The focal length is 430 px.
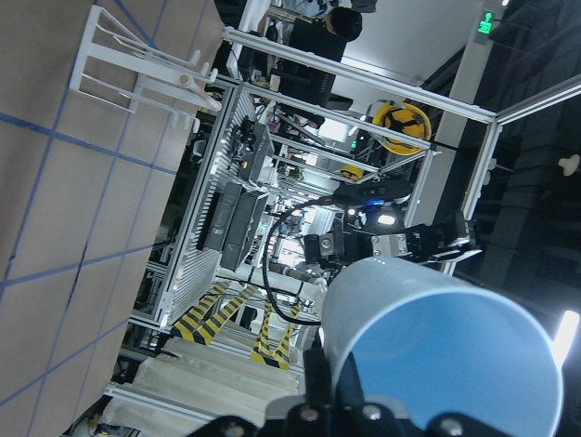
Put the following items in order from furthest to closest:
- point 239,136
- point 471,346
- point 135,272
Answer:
point 239,136, point 135,272, point 471,346

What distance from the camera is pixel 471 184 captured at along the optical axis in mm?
1391

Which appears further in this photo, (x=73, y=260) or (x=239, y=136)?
(x=239, y=136)

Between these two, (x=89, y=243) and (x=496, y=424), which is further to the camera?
(x=89, y=243)

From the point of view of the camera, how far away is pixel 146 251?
1335 millimetres

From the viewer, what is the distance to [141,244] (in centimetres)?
126.0

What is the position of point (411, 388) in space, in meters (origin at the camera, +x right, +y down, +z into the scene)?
(0.056, 0.079, 0.200)

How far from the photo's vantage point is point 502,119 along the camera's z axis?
131.3 centimetres

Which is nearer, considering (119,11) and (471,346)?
(471,346)

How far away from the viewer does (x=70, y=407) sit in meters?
1.12

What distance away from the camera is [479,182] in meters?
1.38

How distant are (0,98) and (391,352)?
55.7 centimetres

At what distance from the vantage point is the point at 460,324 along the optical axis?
0.614ft

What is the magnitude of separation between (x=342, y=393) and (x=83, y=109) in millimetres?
732

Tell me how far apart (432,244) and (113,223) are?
2.721 feet

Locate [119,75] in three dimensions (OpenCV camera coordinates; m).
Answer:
(-0.318, -0.265, 0.804)

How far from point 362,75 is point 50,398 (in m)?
1.22

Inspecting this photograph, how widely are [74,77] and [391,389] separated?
2.170 feet

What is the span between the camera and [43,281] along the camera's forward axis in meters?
0.77

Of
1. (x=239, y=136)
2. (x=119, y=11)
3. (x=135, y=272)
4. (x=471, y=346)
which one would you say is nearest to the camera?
(x=471, y=346)

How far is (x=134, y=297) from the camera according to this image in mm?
1359

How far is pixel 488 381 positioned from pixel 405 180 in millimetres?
338

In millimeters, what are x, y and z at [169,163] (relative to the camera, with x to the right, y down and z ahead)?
(-356, -162, 1270)
